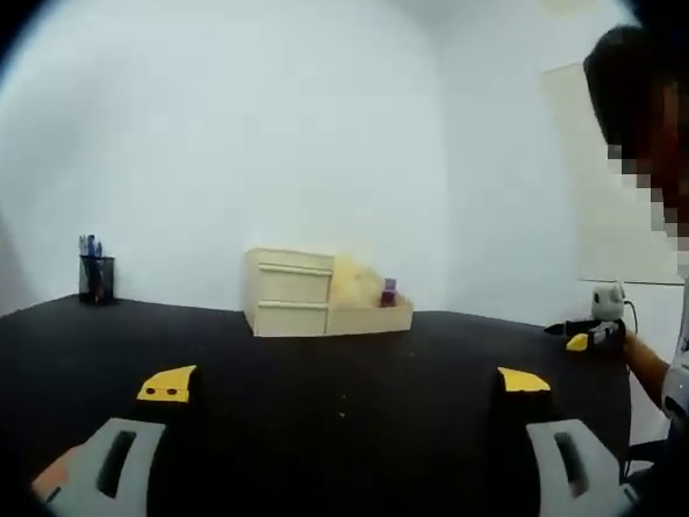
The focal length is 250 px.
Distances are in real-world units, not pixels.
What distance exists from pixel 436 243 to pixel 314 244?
1.616ft

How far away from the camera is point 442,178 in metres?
0.92

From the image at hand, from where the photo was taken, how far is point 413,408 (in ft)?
0.63

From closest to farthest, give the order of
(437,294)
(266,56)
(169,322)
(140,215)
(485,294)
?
(169,322)
(140,215)
(266,56)
(485,294)
(437,294)

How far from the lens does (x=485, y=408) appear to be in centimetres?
17.8

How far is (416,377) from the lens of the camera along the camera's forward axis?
268 mm

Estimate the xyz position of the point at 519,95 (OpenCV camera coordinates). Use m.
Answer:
(0.666, -0.617, 0.594)

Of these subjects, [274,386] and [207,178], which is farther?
[207,178]

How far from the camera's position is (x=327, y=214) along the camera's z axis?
66.3 cm

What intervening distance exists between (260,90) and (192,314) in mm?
616

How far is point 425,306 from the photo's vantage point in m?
0.86

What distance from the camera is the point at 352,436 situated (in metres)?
0.15

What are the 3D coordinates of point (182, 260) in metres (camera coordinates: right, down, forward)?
(-0.373, 0.004, 0.482)

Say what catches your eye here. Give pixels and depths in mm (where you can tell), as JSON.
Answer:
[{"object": "black table", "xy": [347, 356], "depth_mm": 336}, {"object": "dark mesh pen cup", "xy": [94, 279]}, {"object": "low open tray", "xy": [371, 320], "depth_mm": 484}, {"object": "small purple bottle", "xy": [388, 292], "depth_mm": 548}]

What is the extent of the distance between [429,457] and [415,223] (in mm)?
780

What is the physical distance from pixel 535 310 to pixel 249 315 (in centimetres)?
79.1

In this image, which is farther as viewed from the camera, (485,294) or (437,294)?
(437,294)

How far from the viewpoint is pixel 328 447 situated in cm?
13.3
